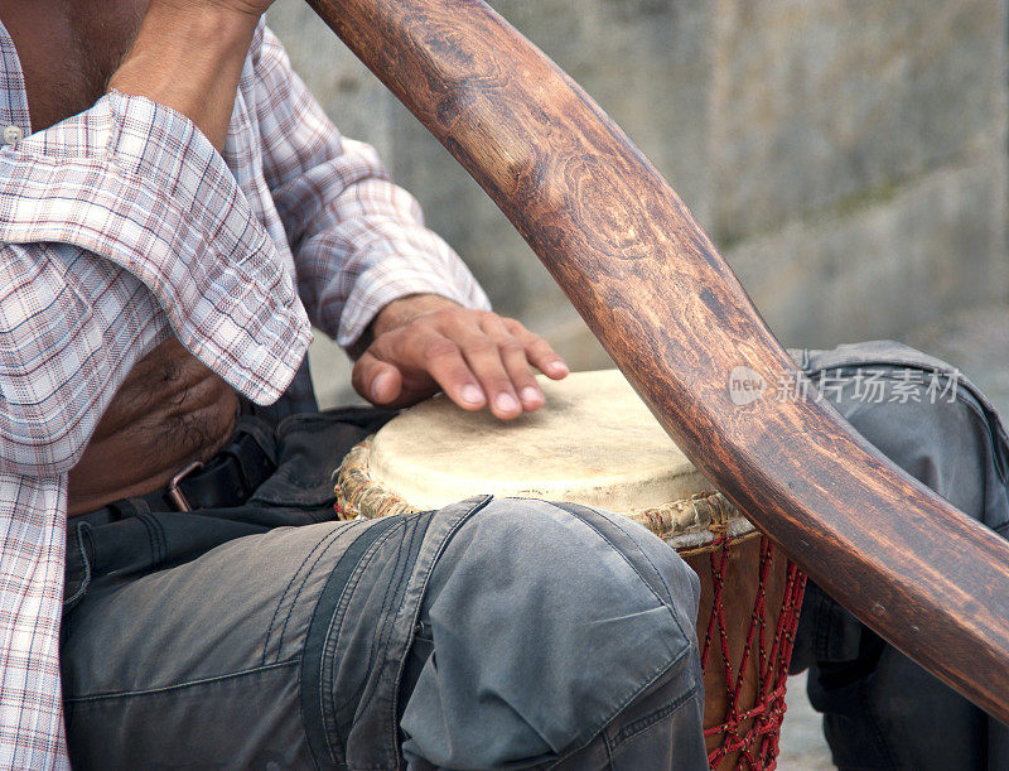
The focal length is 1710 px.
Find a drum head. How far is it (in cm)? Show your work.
Pixel: (537, 451)
Edges: (371, 453), (679, 451)
Apparent span = √((679 - 371)² + (453 - 451)²) = 308 px
Real span ≈ 22.2 cm
Distance = focal length · real span / apparent span = 1710 · 22.2 / 308 = 123.3 cm
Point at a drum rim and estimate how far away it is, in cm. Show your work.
Pixel: (662, 521)
Edges: (333, 480), (757, 533)
Apparent span = √((757 - 333)² + (533 - 480)²) = 427 px
Real span ≈ 29.7 cm
Distance = focal length · real span / apparent span = 1710 · 29.7 / 427 = 118.9 cm
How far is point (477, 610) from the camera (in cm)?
99.9
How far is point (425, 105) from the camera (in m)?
1.19
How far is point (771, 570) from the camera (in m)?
1.28
